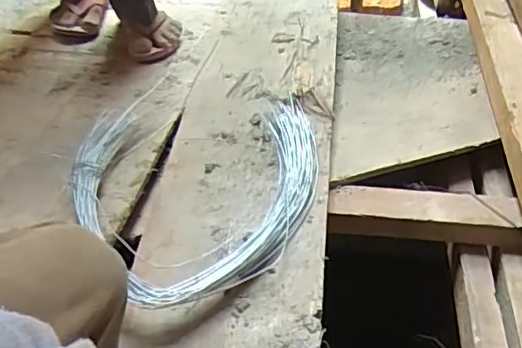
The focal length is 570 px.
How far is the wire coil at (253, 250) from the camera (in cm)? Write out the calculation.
Endpoints: (70, 189), (316, 189)
Real size ≈ 33.8 cm
Apparent size = 316 - 70 = 246 px
Depth = focal length * real size / apparent size = 570 * 33.8 / 246 = 78.3 cm
